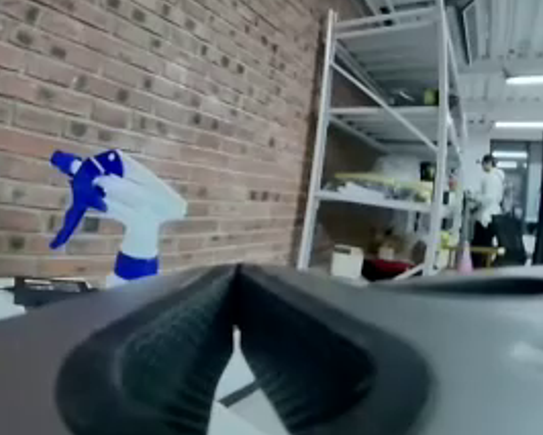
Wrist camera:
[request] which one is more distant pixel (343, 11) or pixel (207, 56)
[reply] pixel (343, 11)
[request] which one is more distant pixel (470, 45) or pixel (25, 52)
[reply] pixel (470, 45)
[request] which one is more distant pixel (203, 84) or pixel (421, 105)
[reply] pixel (421, 105)
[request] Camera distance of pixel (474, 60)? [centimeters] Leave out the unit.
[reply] 308
